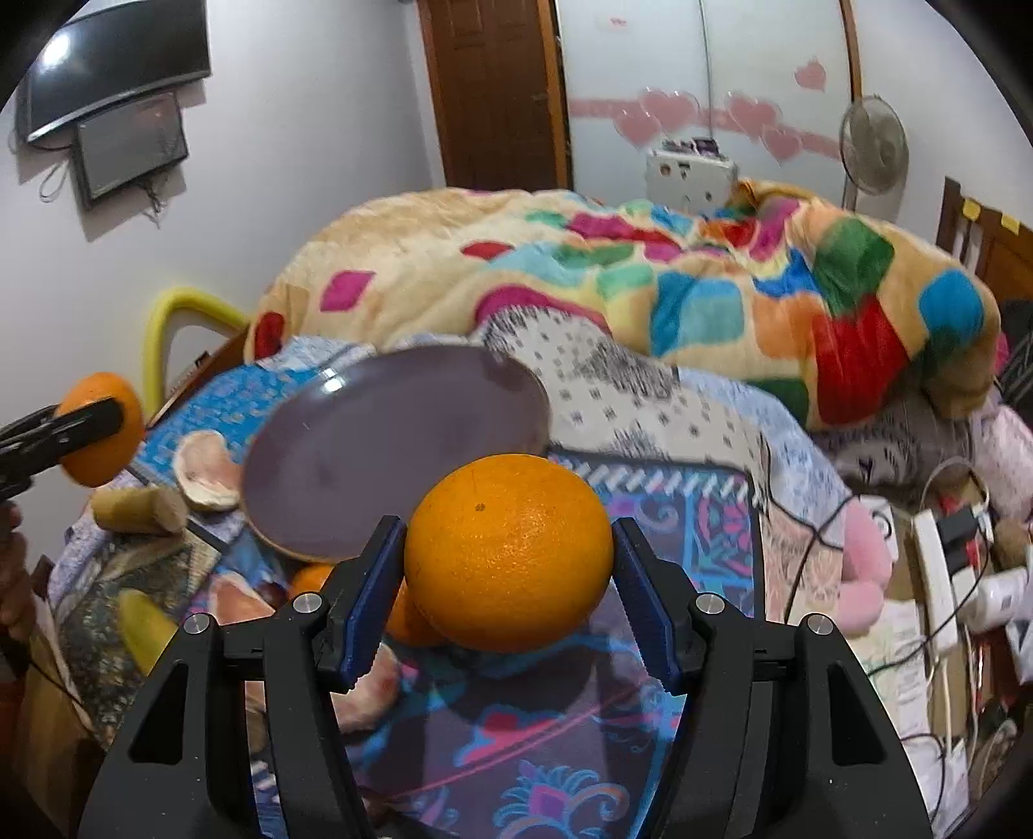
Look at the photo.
What's the grasp width for the plain orange in centimetres?
5.7 cm
What depth would a depth sensor at the camera report for the plain orange in centimetres?
9.3 cm
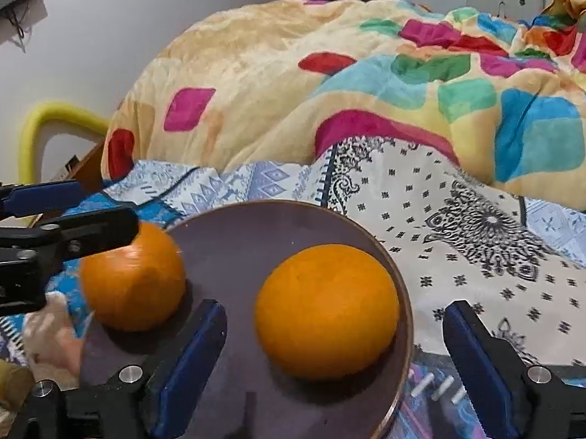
What depth would a depth sensor at the camera report for the plain orange near <326, 318> in centimetres?
12.4 cm
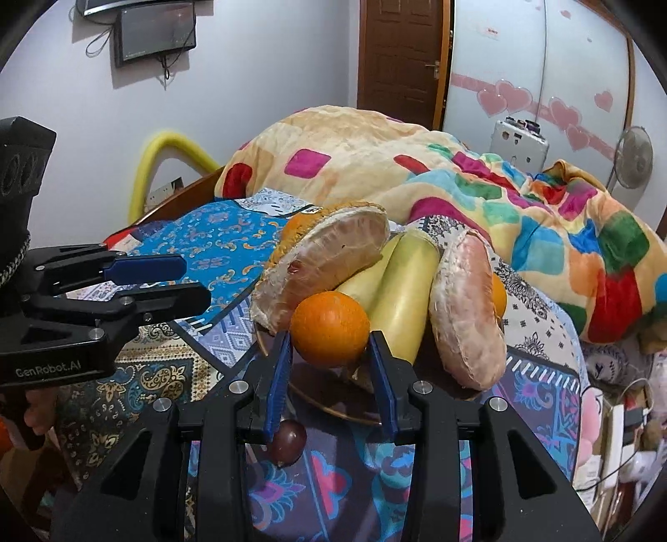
What depth would a depth sensor at the camera report for the bedspread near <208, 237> in centimetres?
28.4 cm
